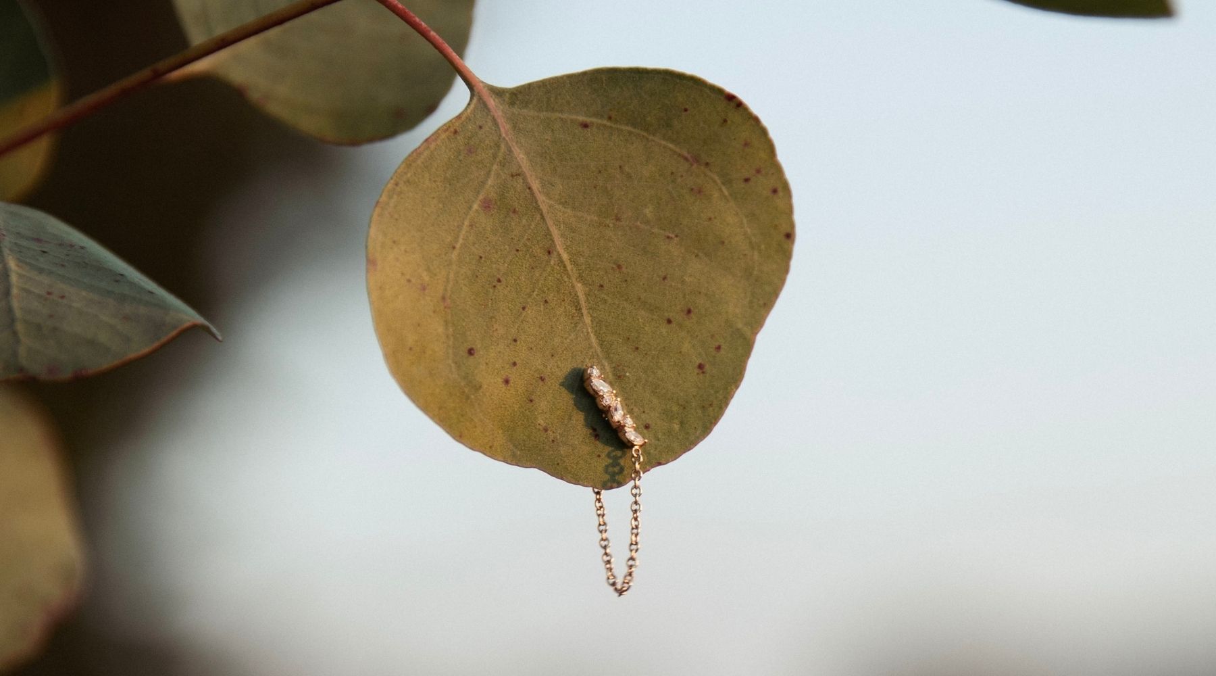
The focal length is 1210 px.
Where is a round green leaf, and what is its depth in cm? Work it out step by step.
Pixel: (583, 265)
Edge pixels: (404, 389), (765, 138)
Span in the image = √((765 − 404)² + (389 − 138)²) = 440 px
Real span ≈ 5.0 cm
Depth = focal length × real span / span in the image = 1210 × 5.0 / 440 = 13.8 cm
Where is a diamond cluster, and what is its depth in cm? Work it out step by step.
Pixel: (612, 406)
Edge pixels: (586, 368), (638, 445)
Span in the image = √((638 − 586)² + (445 − 368)²) = 93 px
Real span ≈ 1.0 cm
Depth = focal length × real span / span in the image = 1210 × 1.0 / 93 = 13.0 cm
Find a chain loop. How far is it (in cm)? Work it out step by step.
Pixel: (631, 530)
Edge pixels: (617, 595), (634, 446)
Span in the image = √((634 − 617)² + (595 − 446)²) = 150 px
Real span ≈ 2.1 cm
Depth = focal length × real span / span in the image = 1210 × 2.1 / 150 = 16.9 cm
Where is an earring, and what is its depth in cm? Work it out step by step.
Pixel: (636, 489)
Edge pixels: (592, 365), (626, 591)
Span in the image = √((626 − 592)² + (591 − 365)²) = 229 px
Real span ≈ 2.5 cm
Depth = focal length × real span / span in the image = 1210 × 2.5 / 229 = 13.2 cm
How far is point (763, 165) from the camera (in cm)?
13.8
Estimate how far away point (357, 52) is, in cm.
19.8
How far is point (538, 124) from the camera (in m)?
0.14
